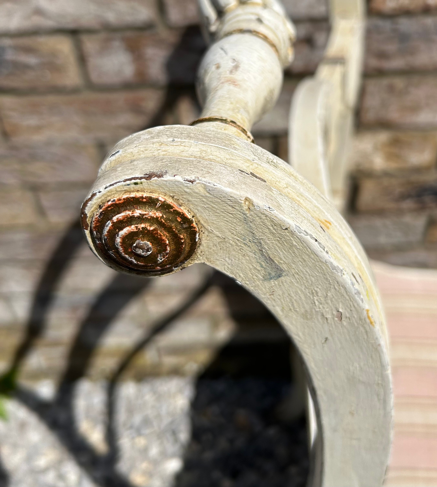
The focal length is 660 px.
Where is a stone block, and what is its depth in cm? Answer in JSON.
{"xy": [143, 57], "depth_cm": 103.0}
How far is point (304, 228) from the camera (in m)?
0.499
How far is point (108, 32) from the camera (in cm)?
100.7
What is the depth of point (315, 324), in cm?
53.8
